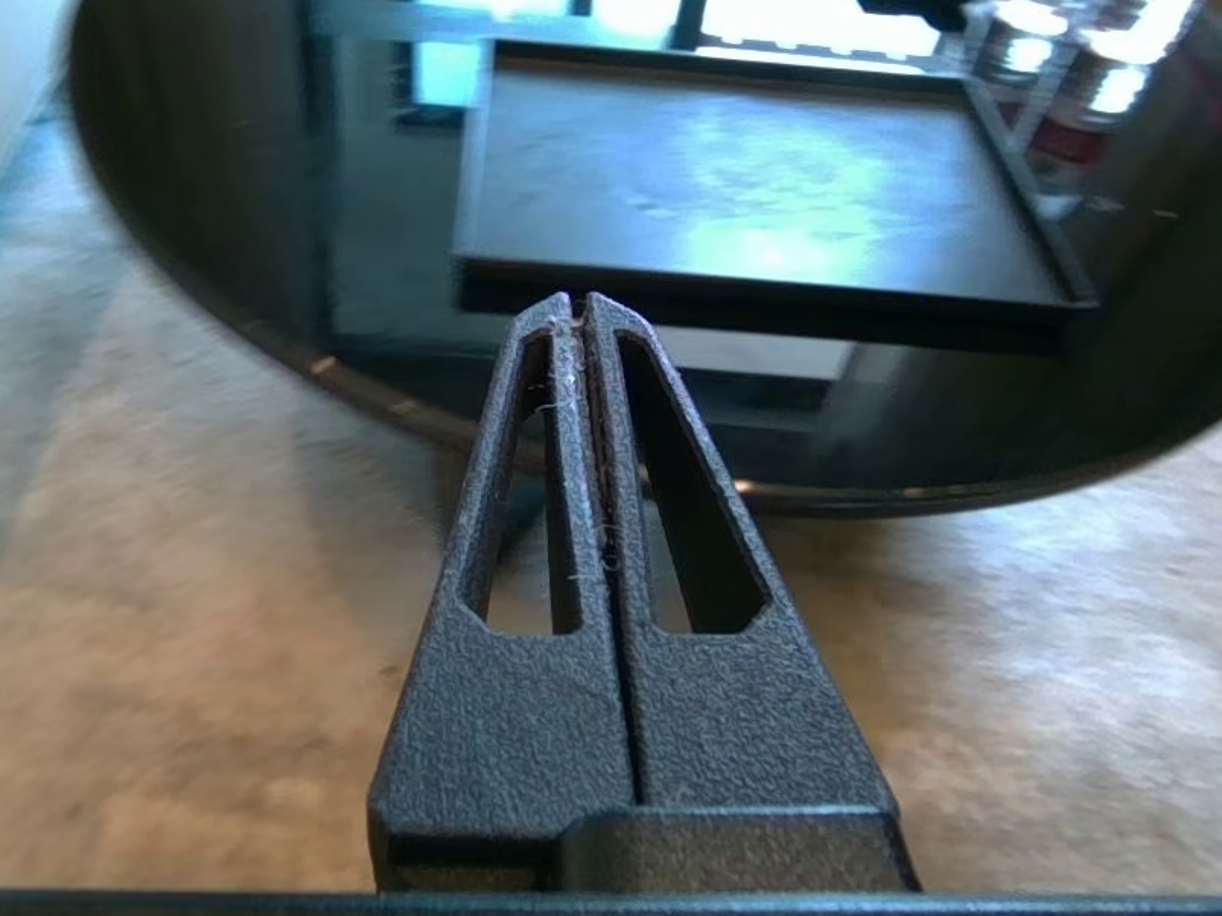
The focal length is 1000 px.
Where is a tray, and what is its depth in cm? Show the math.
Position in the image: (778, 198)
Opposite edges: (463, 172), (1040, 217)
Size in pixels = √((1040 − 463)² + (217 − 172)²) = 579 px
Physical size ≈ 35.7 cm
Depth = focal length × physical size / size in pixels = 1000 × 35.7 / 579 = 61.7 cm
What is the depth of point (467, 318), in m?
0.533
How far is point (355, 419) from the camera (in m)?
1.054
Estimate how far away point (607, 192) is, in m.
0.610
